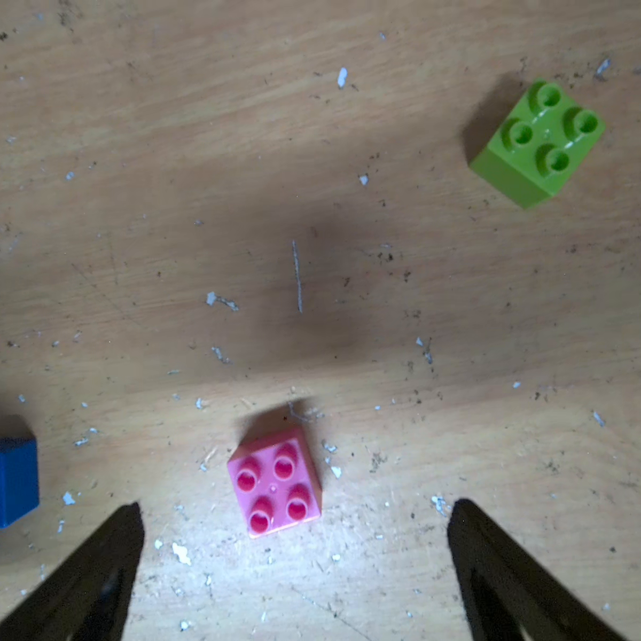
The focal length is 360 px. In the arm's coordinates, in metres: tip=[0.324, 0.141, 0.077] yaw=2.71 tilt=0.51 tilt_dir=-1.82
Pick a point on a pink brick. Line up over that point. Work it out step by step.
Pink brick: at (271, 466)
Where the gripper would land: (299, 457)
Gap right in the picture: about -0.011 m
Gap up in the picture: about -0.004 m
Picture right, in the arm's axes = (cos(yaw), sin(yaw)) = (cos(2.71), sin(2.71)) = (-0.908, 0.418)
Picture up, in the arm's axes = (-sin(yaw), cos(yaw)) = (-0.418, -0.908)
Move = gap right * picture right + gap up * picture up = -0.011 * (-0.908, 0.418) + (-0.004) * (-0.418, -0.908) = (0.012, -0.001) m
Target = tip + move = (0.324, 0.141) + (0.012, -0.001) = (0.336, 0.140) m
Length of the move = sqrt(0.012^2 + (-0.001)^2) = 0.012 m
Already lined up (within 0.02 m)? 0.012 < 0.02, so yes
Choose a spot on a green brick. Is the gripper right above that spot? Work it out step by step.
Green brick: at (538, 148)
Where the gripper would land: (299, 457)
Gap right in the picture: about 0.091 m
Gap up in the picture: about 0.113 m
Picture right, in the arm's axes = (cos(yaw), sin(yaw)) = (cos(2.71), sin(2.71)) = (-0.908, 0.418)
Picture up, in the arm's axes = (-sin(yaw), cos(yaw)) = (-0.418, -0.908)
Move = gap right * picture right + gap up * picture up = 0.091 * (-0.908, 0.418) + 0.113 * (-0.418, -0.908) = (-0.130, -0.065) m
Target = tip + move = (0.324, 0.141) + (-0.130, -0.065) = (0.194, 0.076) m
Length of the move = sqrt((-0.130)^2 + (-0.065)^2) = 0.145 m
Lined up (within 0.02 m)? 0.145 >= 0.02, so no
